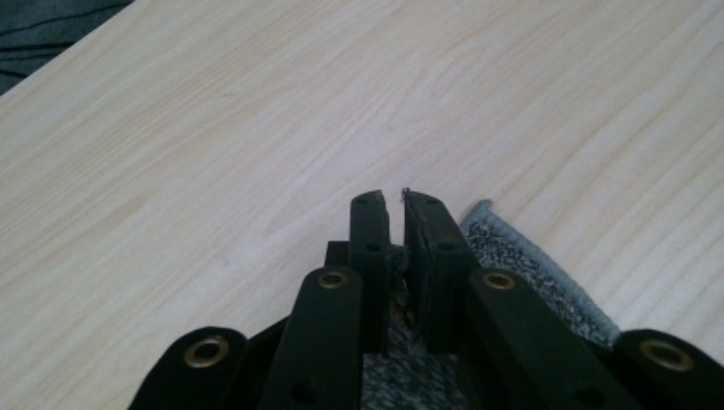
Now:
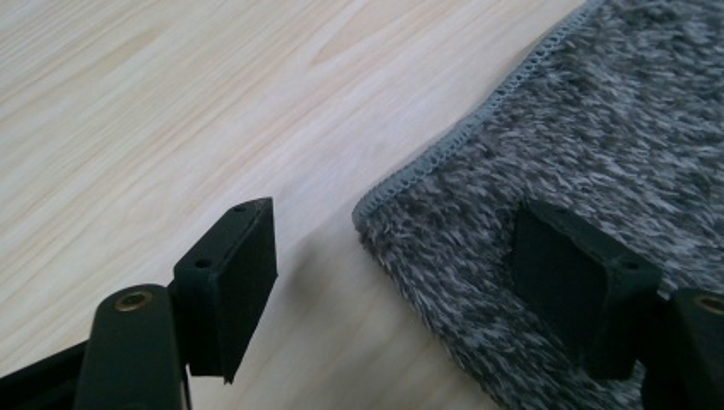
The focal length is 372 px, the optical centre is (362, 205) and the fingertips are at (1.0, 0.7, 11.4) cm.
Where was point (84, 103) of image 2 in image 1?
[85, 262]
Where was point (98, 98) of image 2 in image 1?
[96, 258]
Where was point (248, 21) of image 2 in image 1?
[216, 192]
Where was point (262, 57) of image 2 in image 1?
[226, 225]
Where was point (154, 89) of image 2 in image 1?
[142, 251]
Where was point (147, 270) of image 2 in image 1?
out of view
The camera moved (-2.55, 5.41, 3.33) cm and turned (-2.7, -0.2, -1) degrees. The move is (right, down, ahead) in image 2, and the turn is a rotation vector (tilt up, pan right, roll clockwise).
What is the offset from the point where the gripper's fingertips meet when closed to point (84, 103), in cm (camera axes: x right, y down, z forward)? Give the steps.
Same point in image 1: (85, 262)
Lens distortion: small
Without the rotation = (85, 262) rotated by (2.7, 0.2, 1) degrees = (88, 239)
Shift in y = 239 − 103 = 136 px
Pixels from centre = 239 − 205 = 34 px
Depth = (focal length × move down − pixels from centre × move ahead) ÷ shift = (372 × 5.41 − 34 × 3.33) ÷ 136 = (2012.52 − 113.22) ÷ 136 = 1899.3 ÷ 136 = 14.0 cm
Right of the camera ≈ -10.6 cm
Down from the camera ≈ -3.9 cm
From the fingertips = (right, down, depth) − fingertips = (-10.6, -3.9, 14.0) − (1.0, 0.7, 11.4) = (-11.6, -4.6, 2.6) cm
Would the fingertips close on that exact spot? no
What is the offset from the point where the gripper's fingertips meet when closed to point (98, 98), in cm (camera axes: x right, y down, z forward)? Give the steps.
Same point in image 1: (96, 258)
Lens distortion: small
Without the rotation = (96, 258) rotated by (2.7, 0.2, 1) degrees = (99, 236)
Shift in y = 236 − 98 = 138 px
Pixels from centre = 236 − 205 = 31 px
Depth = (focal length × move down − pixels from centre × move ahead) ÷ shift = (372 × 5.41 − 31 × 3.33) ÷ 138 = (2012.52 − 103.23) ÷ 138 = 1909.29 ÷ 138 = 13.8 cm
Right of the camera = (x − centre x) × depth ÷ focal length = (98 − 362) × 13.8 ÷ 372 = -9.8 cm
Down from the camera = (y − centre y) × depth ÷ focal length = (98 − 205) × 13.8 ÷ 372 = -4.0 cm
From the fingertips = (right, down, depth) − fingertips = (-9.8, -4.0, 13.8) − (1.0, 0.7, 11.4) = (-10.8, -4.7, 2.4) cm
Would the fingertips close on that exact spot? no
